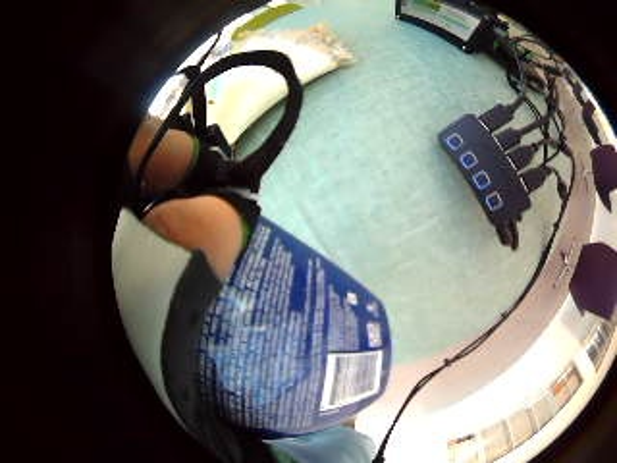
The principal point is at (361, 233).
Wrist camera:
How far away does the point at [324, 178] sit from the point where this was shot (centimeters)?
14.0
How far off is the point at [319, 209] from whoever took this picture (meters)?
0.146
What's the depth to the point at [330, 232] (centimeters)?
14.9
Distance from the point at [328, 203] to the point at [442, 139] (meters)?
0.117
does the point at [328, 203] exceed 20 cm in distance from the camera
no
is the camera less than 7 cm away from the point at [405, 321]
no
